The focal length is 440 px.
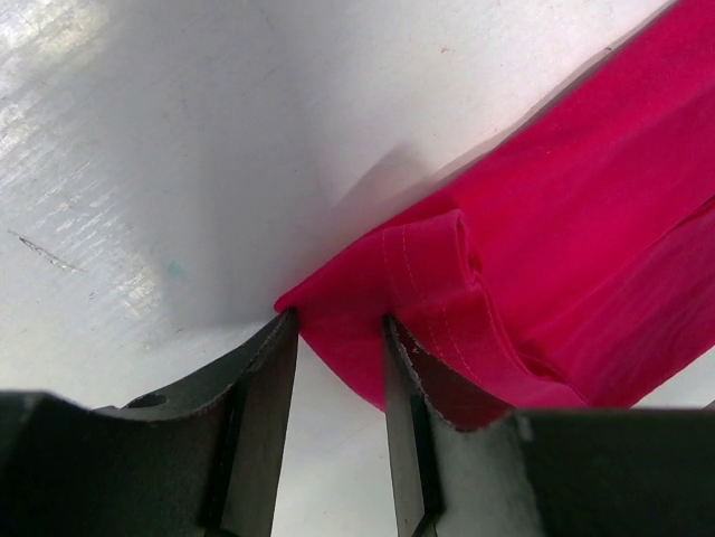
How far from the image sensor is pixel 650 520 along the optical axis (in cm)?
2.9

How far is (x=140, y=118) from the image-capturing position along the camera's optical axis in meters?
0.11

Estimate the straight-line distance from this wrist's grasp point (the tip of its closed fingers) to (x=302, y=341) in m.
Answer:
0.02

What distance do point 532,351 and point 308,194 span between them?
0.434ft

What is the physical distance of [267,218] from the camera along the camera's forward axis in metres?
0.13

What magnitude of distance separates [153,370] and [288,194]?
76 millimetres

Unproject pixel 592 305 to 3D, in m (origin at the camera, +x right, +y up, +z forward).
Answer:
(0.112, -0.016, 0.205)

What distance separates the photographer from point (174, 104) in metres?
0.11

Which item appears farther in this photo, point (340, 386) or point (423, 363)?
point (340, 386)

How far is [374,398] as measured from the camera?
17.2 centimetres

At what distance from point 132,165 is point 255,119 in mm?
34

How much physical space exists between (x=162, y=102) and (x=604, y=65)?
5.55 inches

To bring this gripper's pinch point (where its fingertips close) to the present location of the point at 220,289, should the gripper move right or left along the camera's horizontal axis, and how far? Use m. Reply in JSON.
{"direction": "left", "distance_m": 0.038}

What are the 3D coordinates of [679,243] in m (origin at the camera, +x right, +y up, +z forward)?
(0.156, 0.013, 0.208)

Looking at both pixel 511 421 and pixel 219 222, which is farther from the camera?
pixel 219 222

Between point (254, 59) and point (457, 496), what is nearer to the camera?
point (457, 496)

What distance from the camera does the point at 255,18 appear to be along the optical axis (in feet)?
0.35

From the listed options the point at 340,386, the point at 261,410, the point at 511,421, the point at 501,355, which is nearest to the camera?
the point at 511,421

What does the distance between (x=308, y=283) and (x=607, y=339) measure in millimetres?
172

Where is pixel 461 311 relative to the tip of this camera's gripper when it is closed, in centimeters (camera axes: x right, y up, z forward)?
(4.2, 0.4, 0.1)

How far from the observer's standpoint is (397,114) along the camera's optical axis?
0.13 meters

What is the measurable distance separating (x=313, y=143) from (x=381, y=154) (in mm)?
23

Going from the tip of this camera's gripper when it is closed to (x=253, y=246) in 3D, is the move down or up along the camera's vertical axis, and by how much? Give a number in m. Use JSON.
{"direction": "up", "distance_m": 0.025}

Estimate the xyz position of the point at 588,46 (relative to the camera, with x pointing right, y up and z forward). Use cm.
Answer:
(7.8, 7.5, 14.5)

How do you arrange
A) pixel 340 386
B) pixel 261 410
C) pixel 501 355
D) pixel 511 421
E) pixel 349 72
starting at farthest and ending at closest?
1. pixel 340 386
2. pixel 501 355
3. pixel 349 72
4. pixel 261 410
5. pixel 511 421

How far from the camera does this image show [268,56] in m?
0.11

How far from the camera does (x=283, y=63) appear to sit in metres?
0.11
